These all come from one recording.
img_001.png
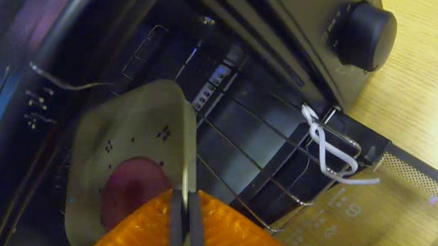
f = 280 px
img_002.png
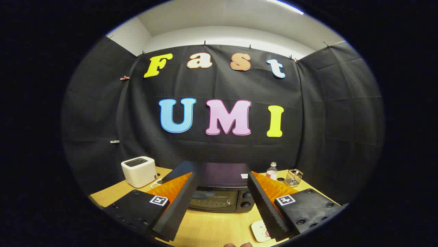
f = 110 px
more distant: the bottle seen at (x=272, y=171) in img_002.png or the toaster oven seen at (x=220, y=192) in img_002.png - the bottle
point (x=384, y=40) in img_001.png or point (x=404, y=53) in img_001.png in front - point (x=384, y=40) in img_001.png
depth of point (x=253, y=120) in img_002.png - 88.3 cm
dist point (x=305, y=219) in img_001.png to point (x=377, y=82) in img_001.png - 13.0 cm
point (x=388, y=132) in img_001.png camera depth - 17.9 cm
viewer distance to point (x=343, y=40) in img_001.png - 12.3 cm
